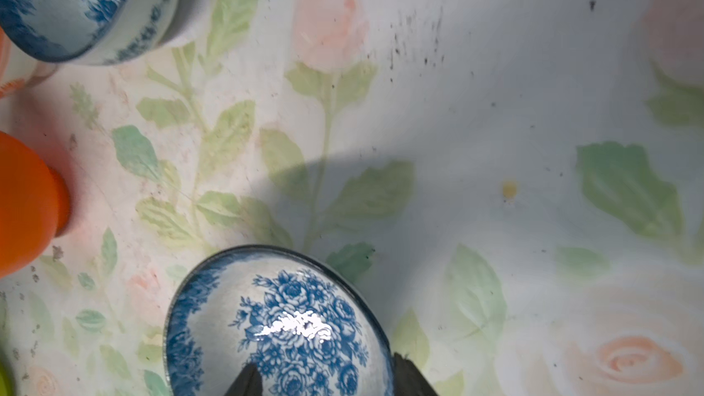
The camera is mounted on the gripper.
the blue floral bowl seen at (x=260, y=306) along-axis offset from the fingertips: 3 inches.
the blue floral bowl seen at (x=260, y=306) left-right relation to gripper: Left.
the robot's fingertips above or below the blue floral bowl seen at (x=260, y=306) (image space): Below.
